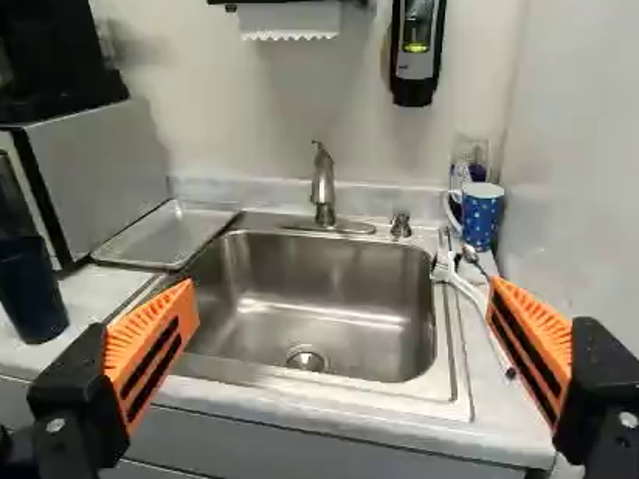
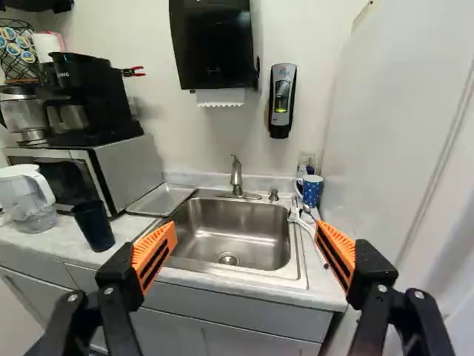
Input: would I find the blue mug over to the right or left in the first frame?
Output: right
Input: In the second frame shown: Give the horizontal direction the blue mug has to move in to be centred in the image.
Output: left
